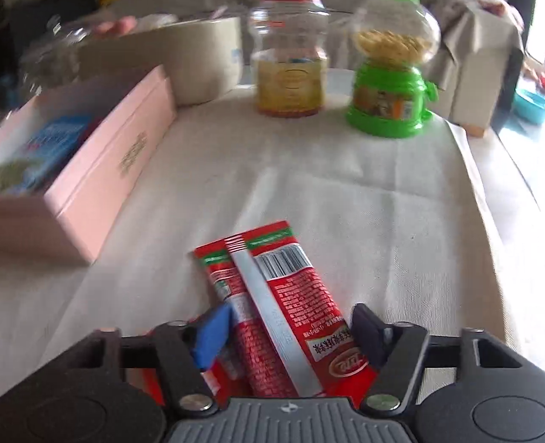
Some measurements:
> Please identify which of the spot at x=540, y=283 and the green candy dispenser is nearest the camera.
the green candy dispenser
